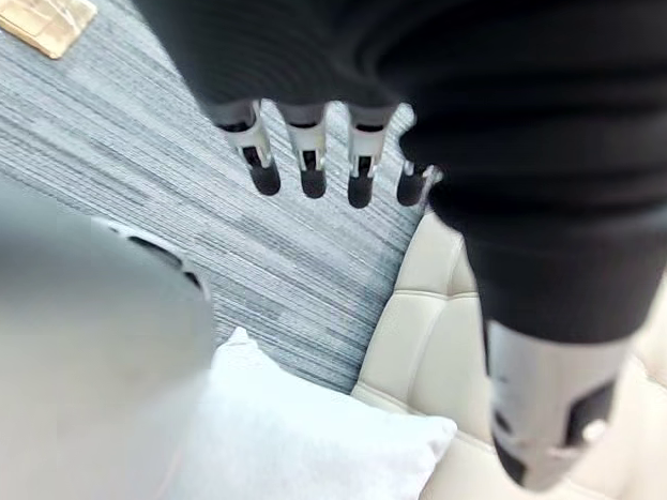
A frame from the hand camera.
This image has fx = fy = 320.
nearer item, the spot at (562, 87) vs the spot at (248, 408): spot at (562, 87)
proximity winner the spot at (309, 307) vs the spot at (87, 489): spot at (87, 489)
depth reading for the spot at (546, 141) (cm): 4.5
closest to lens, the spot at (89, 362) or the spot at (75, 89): spot at (89, 362)
